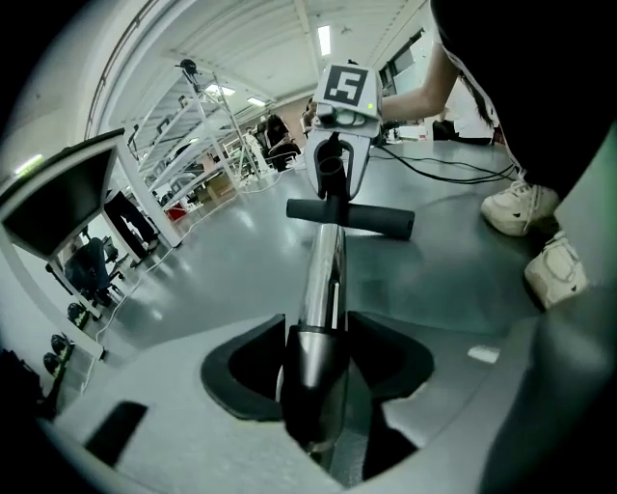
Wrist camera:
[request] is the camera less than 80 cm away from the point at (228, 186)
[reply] no
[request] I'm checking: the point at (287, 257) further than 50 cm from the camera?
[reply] no
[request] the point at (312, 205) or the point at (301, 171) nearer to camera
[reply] the point at (312, 205)
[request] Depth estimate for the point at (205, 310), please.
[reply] roughly 25.3 cm
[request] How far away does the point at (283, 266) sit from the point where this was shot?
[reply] roughly 29.0 cm
